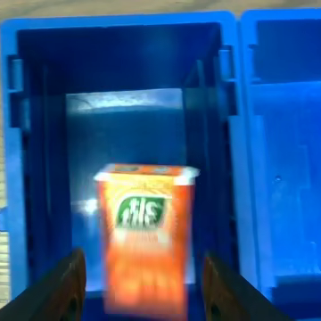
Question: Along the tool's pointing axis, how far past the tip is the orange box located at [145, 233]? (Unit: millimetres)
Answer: 43 mm

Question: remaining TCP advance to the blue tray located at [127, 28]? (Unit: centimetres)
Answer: 6.3 cm

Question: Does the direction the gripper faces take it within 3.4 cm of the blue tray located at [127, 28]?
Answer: no

